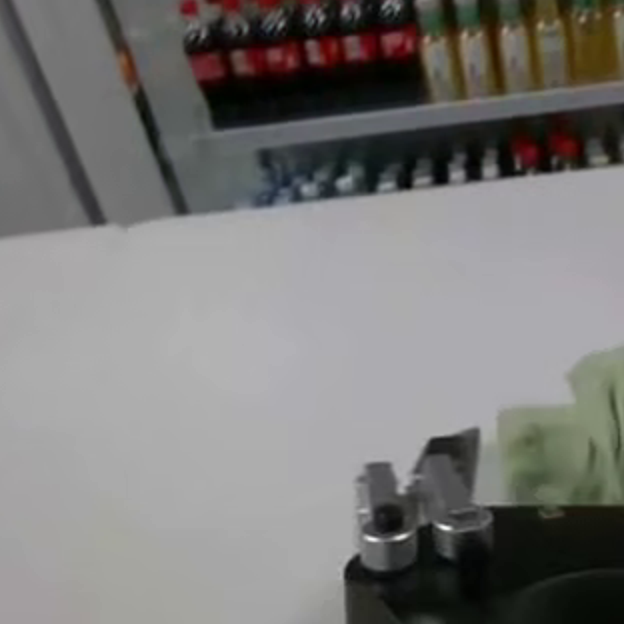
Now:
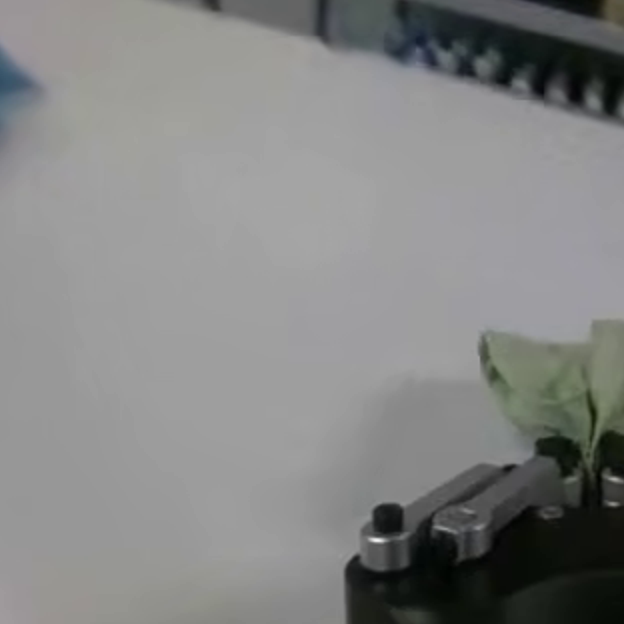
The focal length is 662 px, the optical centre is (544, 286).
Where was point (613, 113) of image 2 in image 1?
[476, 176]
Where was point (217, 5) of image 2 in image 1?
[100, 218]
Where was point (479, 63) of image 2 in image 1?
[341, 181]
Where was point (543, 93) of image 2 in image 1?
[409, 184]
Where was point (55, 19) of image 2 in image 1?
out of view
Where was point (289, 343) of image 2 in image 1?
[60, 513]
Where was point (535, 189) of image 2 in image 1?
[318, 281]
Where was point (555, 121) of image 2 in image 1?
[342, 212]
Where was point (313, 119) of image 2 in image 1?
[103, 298]
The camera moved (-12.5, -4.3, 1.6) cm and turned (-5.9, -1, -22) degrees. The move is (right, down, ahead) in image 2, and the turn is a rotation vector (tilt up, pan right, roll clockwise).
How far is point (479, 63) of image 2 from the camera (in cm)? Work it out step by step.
Same point in image 1: (341, 181)
Lens distortion: small
Without the rotation = (341, 181) rotated by (5.9, 1, 22) degrees = (416, 43)
Shift in x = 416 − 479 = -63 px
Pixels from centre = 416 − 544 = -128 px
Depth = (focal length × move right − pixels from centre × move ahead) / shift = (662 × (-12.5) − (-128) × 1.6) / (-63) = (-8275 − (-204.8)) / (-63) = -8070.2 / (-63) = 128.1 cm
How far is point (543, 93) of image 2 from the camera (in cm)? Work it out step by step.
Same point in image 1: (409, 184)
Lens distortion: small
Without the rotation = (409, 184) rotated by (5.9, 1, 22) degrees = (480, 72)
Shift in x = 480 − 543 = -63 px
Pixels from centre = 480 − 544 = -64 px
Depth = (focal length × move right − pixels from centre × move ahead) / shift = (662 × (-12.5) − (-64) × 1.6) / (-63) = (-8275 − (-102.4)) / (-63) = -8172.6 / (-63) = 129.7 cm
